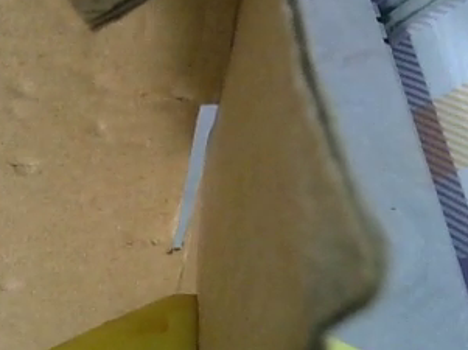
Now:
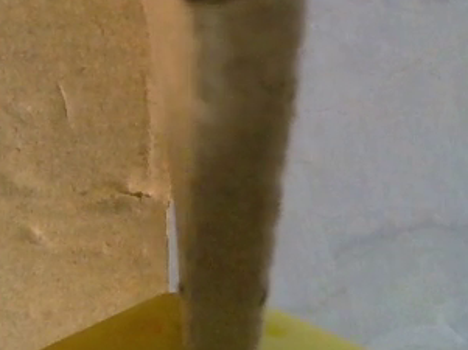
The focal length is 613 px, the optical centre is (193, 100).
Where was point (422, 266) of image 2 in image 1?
[377, 332]
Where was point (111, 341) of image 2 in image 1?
on the gripper
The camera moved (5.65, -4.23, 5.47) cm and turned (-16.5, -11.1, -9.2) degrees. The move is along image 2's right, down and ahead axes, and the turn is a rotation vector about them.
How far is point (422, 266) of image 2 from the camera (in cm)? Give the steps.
Match in image 1: (377, 332)
Lens distortion: small
Corrected for the turn = (377, 332) rotated by (16.5, 11.1, 9.2) degrees = (470, 190)
Disparity in y = 190 - 266 = -76 px
Pixels from centre = 190 - 100 = 90 px
Depth = (focal length · move down - pixels from centre · move ahead) / disparity = (613 · (-4.23) - 90 · 5.47) / (-76) = (-2592.99 - 492.3) / (-76) = -3085.29 / (-76) = 40.6 cm
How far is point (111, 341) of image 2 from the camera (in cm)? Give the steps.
Match in image 1: it moves with the camera, so can't triangulate
Depth ≈ 7.5 cm
